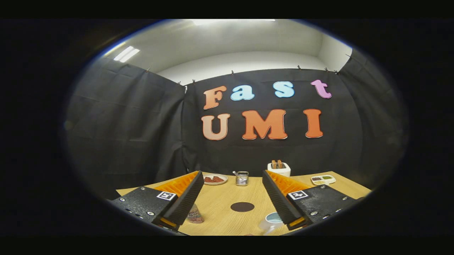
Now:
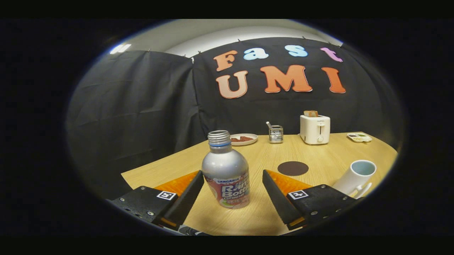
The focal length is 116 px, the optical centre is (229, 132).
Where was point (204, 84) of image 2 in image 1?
[191, 120]
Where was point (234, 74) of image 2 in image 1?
[218, 116]
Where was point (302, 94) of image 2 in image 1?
[276, 141]
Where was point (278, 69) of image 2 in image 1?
[259, 114]
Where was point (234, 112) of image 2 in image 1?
[213, 152]
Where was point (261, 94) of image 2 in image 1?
[238, 139]
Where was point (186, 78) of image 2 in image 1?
[175, 111]
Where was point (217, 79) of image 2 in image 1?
[202, 118]
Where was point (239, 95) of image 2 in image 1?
[219, 138]
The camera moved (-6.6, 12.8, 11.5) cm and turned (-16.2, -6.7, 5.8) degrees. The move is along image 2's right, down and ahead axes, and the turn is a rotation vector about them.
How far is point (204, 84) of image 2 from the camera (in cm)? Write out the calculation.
In image 1: (191, 120)
Lens distortion: too large to triangulate
Depth ~ 120.2 cm
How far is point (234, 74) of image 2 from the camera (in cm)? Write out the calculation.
In image 1: (218, 116)
Lens distortion: too large to triangulate
Depth ~ 98.2 cm
